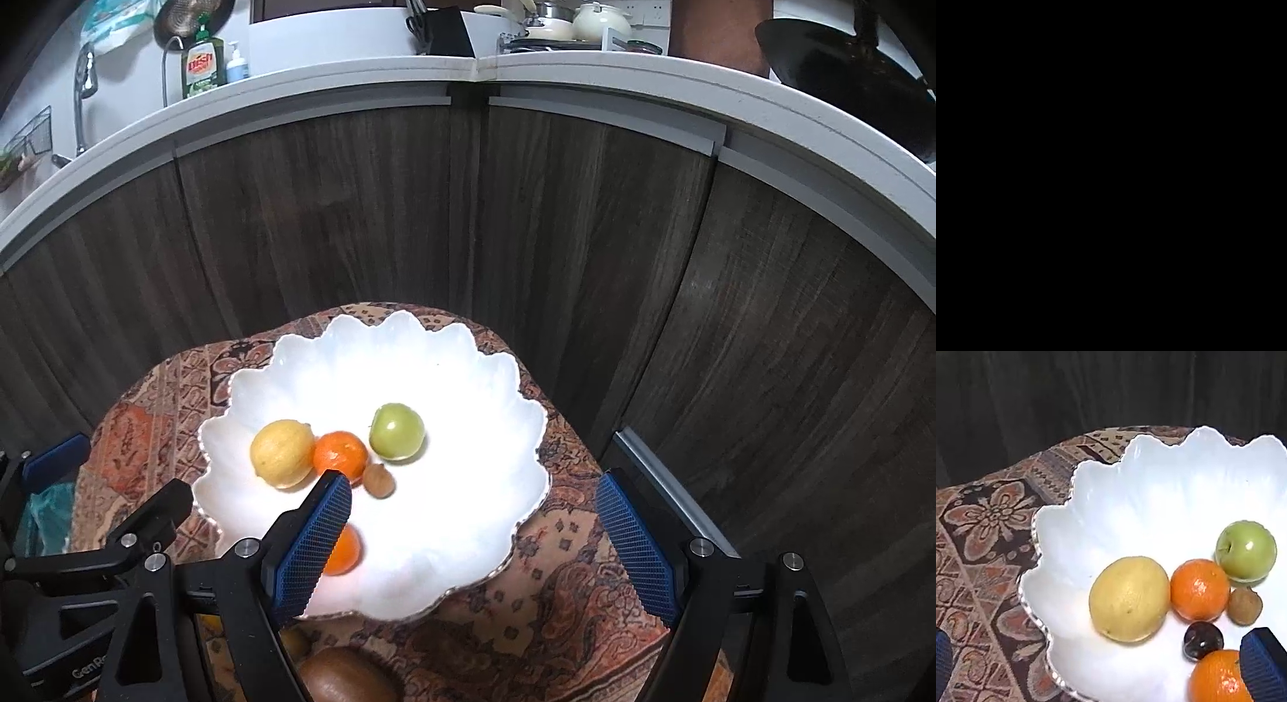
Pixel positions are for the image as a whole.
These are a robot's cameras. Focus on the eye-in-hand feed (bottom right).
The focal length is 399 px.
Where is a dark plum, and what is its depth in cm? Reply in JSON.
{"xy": [1202, 641], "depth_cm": 24.9}
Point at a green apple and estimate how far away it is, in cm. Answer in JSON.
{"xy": [1246, 551], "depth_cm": 27.9}
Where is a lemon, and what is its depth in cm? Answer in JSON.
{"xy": [1130, 600], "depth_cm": 24.8}
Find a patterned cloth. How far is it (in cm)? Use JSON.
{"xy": [946, 576], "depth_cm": 33.8}
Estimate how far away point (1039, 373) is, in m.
0.486
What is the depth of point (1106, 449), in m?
0.457
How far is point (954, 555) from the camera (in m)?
0.355
